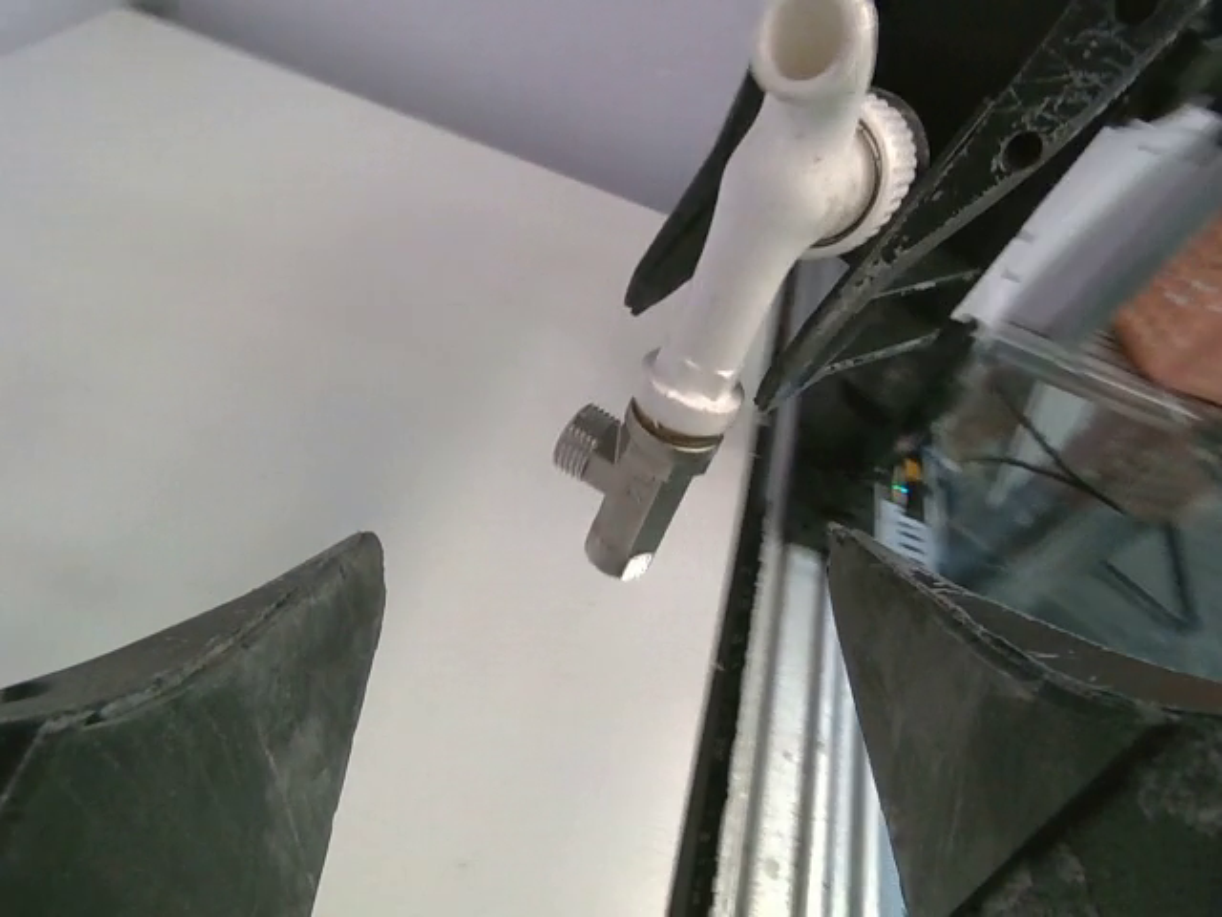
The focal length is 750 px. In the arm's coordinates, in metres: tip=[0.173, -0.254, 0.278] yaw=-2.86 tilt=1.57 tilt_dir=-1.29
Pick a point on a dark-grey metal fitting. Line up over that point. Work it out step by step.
Dark-grey metal fitting: pixel (642, 469)
Where the gripper would land: (476, 855)
Error right in the image: about 0.014 m
Error up in the image: about 0.040 m
Image right, in the arm's axes = (cos(yaw), sin(yaw)) = (cos(-2.86), sin(-2.86)) = (-0.961, -0.278)
Image up, in the arm's axes = (-sin(yaw), cos(yaw)) = (0.278, -0.961)
Move = error right * image right + error up * image up = 0.014 * (-0.961, -0.278) + 0.040 * (0.278, -0.961) = (-0.002, -0.042) m
Goal = tip + move = (0.173, -0.254) + (-0.002, -0.042) = (0.171, -0.296) m
Length of the move = sqrt((-0.002)^2 + (-0.042)^2) = 0.042 m
Lined up already (within 0.02 m)? 0.042 >= 0.02, so no
